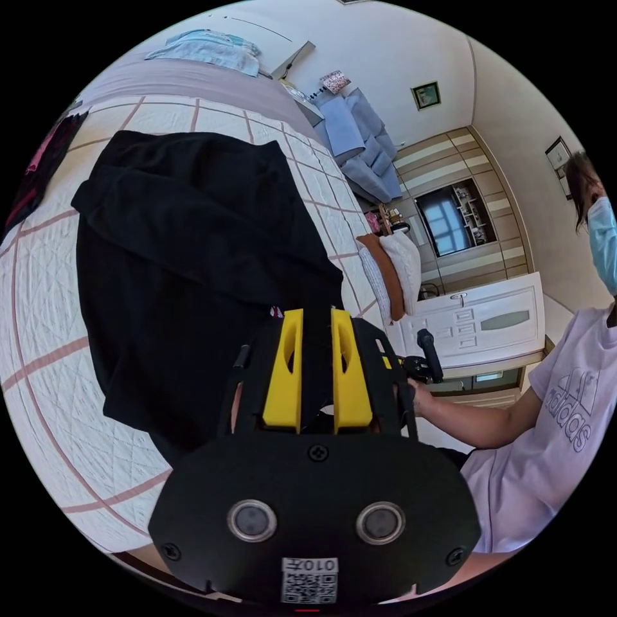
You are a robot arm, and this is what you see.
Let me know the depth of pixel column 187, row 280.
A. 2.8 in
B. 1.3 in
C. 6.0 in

C

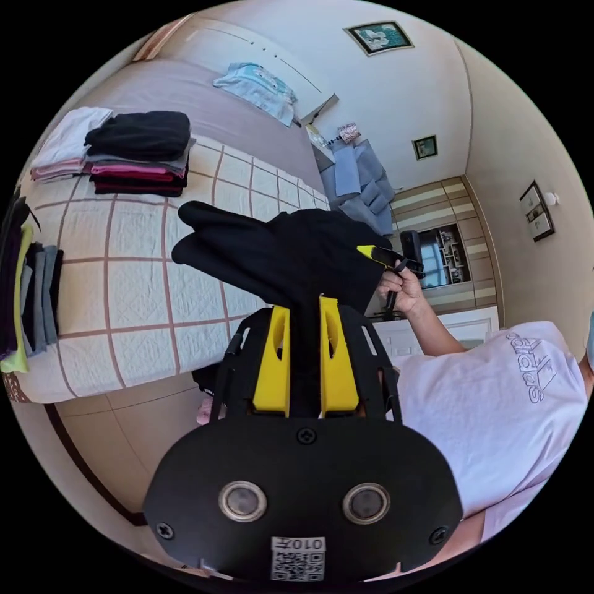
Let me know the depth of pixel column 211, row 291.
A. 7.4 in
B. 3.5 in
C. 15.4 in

C

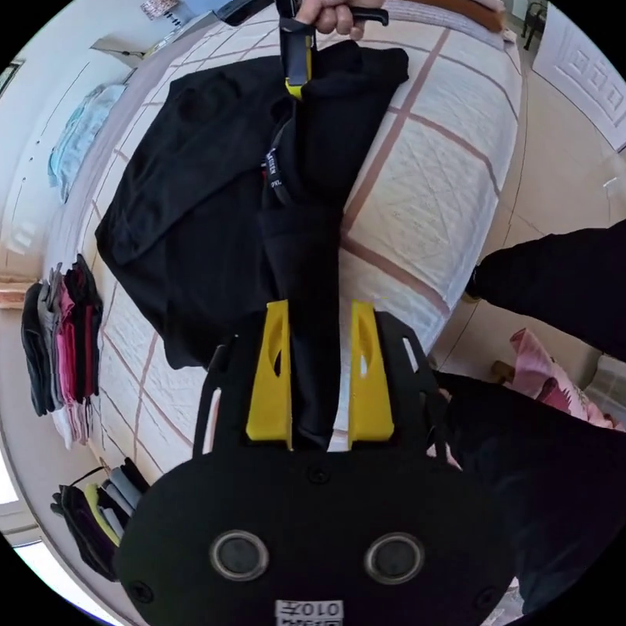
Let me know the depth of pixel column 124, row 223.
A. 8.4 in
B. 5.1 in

A

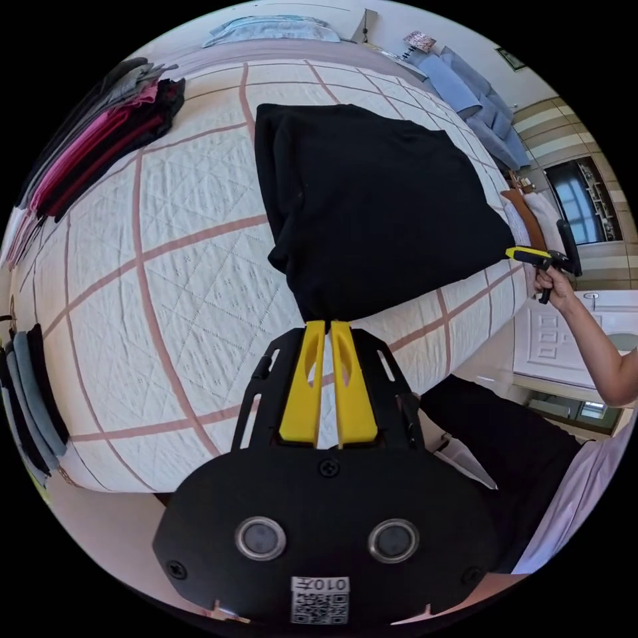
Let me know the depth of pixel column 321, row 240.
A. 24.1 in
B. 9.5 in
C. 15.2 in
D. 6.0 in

D

